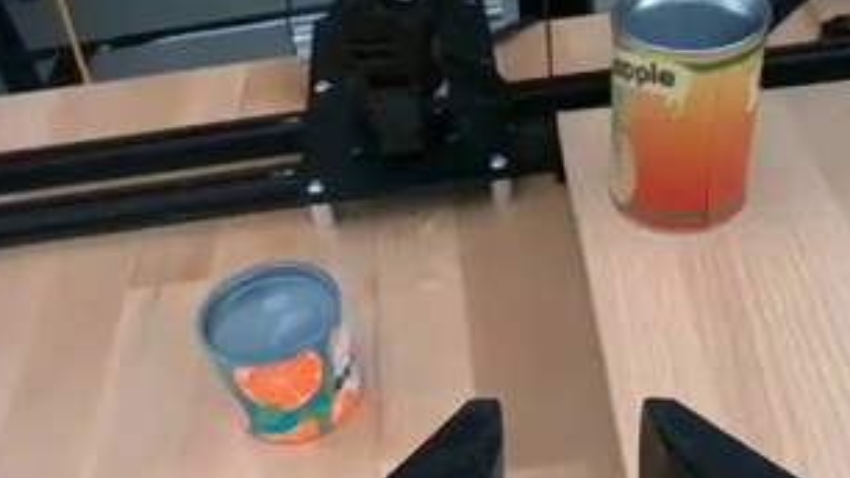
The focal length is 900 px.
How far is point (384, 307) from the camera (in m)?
0.475
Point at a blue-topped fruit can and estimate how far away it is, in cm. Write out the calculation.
Position in the image: (273, 334)
Endpoints: (248, 269), (327, 428)
Span in the image = sqrt((327 - 248)^2 + (428 - 269)^2) = 178 px
Physical span ≈ 8.2 cm
Distance from the camera = focal length * physical span / span in the image = 900 * 8.2 / 178 = 41.5 cm
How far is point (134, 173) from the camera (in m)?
0.563
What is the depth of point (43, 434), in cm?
43.2
